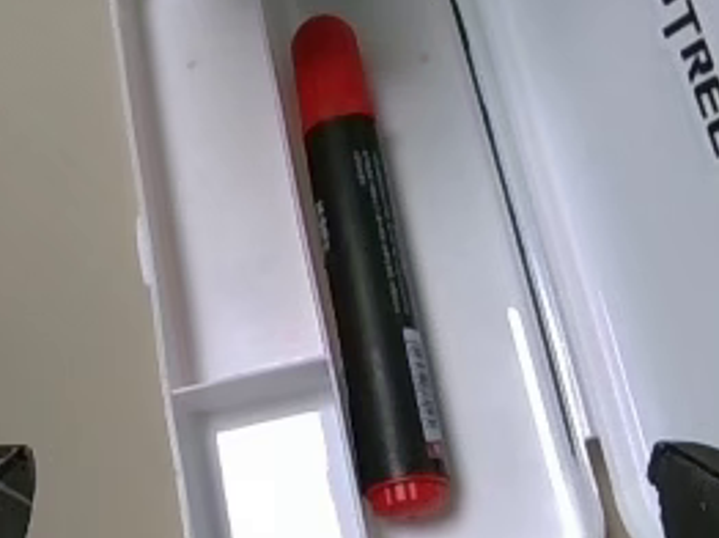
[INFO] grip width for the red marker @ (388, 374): 16 mm
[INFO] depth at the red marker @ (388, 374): 231 mm
